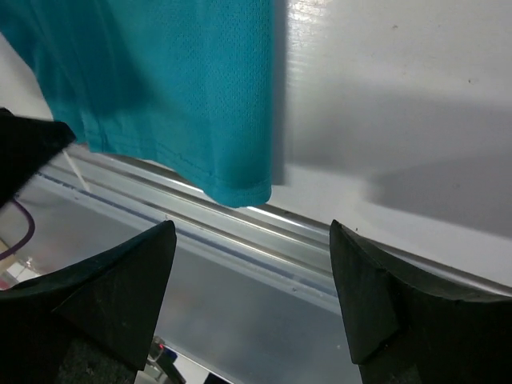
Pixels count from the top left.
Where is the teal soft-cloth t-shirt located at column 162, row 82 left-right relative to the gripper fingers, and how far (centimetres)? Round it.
For the teal soft-cloth t-shirt located at column 162, row 82: 4 cm left.
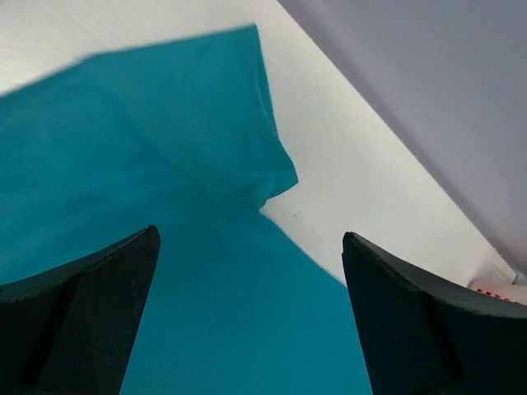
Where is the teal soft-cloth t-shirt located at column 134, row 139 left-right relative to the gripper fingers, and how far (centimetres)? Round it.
For the teal soft-cloth t-shirt located at column 134, row 139: 9 cm left.
